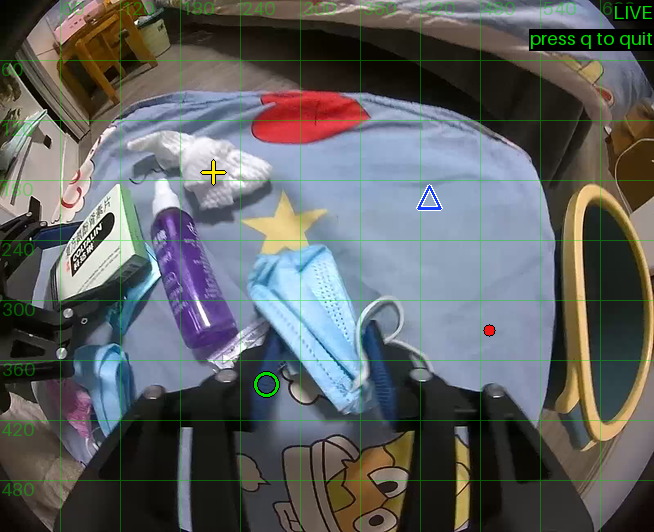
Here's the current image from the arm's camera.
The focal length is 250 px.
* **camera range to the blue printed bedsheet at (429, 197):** 15.6 cm
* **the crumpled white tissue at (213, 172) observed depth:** 13.8 cm
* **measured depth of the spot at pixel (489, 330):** 13.0 cm
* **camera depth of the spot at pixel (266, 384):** 8.5 cm
